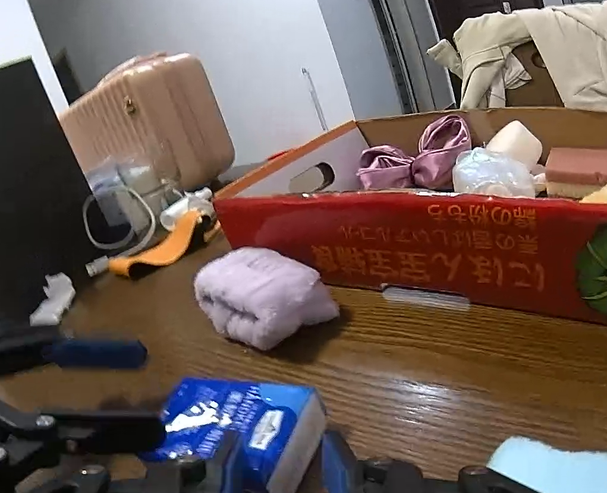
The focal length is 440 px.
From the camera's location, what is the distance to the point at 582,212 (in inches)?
6.91

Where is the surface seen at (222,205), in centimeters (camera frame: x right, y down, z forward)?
(-6.1, -3.2, 33.1)

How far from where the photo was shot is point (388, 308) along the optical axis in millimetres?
265

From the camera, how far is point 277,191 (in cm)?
38.8

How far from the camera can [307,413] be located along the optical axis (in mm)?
168

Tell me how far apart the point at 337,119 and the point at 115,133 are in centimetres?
240.9

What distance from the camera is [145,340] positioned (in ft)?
1.064

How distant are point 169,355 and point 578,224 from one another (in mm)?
266

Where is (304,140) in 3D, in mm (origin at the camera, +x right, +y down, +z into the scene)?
(9, -766, 3119)

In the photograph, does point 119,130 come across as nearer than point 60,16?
Yes

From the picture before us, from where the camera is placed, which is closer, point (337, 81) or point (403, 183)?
point (403, 183)

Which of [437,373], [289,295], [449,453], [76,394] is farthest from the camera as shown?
[76,394]

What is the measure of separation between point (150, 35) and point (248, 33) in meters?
0.995

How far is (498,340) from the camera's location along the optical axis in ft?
0.694

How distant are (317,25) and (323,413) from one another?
2.866m

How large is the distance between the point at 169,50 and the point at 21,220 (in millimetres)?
3282

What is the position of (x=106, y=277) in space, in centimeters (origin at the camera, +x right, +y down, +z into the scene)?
(-23.5, 3.0, 49.4)

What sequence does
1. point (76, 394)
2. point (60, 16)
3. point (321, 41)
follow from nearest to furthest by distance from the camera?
point (76, 394) < point (321, 41) < point (60, 16)

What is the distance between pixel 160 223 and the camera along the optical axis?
594 millimetres

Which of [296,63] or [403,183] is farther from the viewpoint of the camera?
[296,63]

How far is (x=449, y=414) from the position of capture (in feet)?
0.587

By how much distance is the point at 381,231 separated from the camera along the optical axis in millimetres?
258

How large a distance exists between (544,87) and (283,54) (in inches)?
89.10
